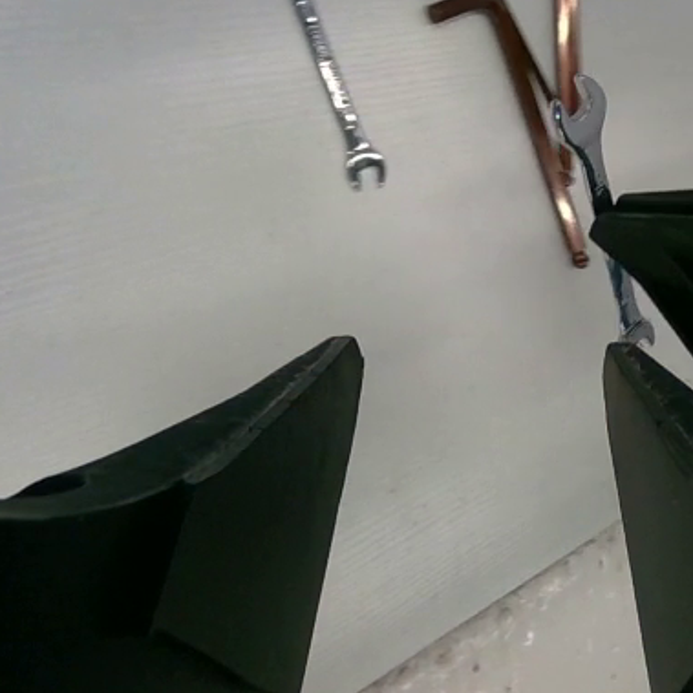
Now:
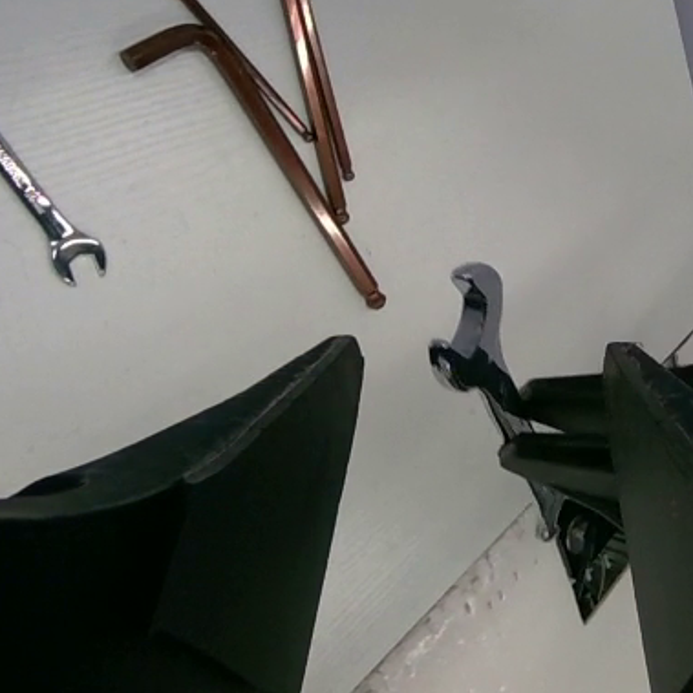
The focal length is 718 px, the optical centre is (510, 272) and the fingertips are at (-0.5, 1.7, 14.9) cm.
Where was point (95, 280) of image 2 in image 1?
[374, 190]
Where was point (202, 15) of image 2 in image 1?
out of view
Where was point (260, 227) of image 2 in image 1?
[501, 174]
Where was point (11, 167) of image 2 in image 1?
[336, 85]
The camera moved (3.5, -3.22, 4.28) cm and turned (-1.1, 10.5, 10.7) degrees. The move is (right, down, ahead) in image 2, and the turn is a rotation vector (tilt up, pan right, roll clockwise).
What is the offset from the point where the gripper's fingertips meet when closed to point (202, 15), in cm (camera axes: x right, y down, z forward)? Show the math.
Same point in image 1: out of view, so can't triangulate
Estimated depth ≈ 33.0 cm
Right of the camera ≈ -14.3 cm
Down from the camera ≈ -12.0 cm
From the fingertips = (right, down, depth) - fingertips = (-14.3, -12.0, 33.0) - (-0.5, 1.7, 14.9) = (-13.8, -13.7, 18.1) cm
Is that point where the fingertips would close? no
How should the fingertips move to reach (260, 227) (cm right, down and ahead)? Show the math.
Same point in image 1: (501, 174)
Lens distortion: small
Corrected for the turn = (501, 174) rotated by (1.1, -10.5, -10.7) degrees = (348, 174)
Shift in x = 348 - 260 = 88 px
Pixels from centre = 348 - 510 = -162 px
Depth = (focal length × move right - pixels from centre × move ahead) / shift = (718 × 3.5 - (-162) × 4.28) / 88 = (2513 - (-693.36)) / 88 = 3206.36 / 88 = 36.4 cm
Right of the camera = (x - centre x) × depth / focal length = (260 - 510) × 36.4 / 718 = -12.7 cm
Down from the camera = (y - centre y) × depth / focal length = (227 - 272) × 36.4 / 718 = -2.3 cm
From the fingertips = (right, down, depth) - fingertips = (-12.7, -2.3, 36.4) - (-0.5, 1.7, 14.9) = (-12.2, -4.0, 21.5) cm
Is that point where the fingertips would close? no
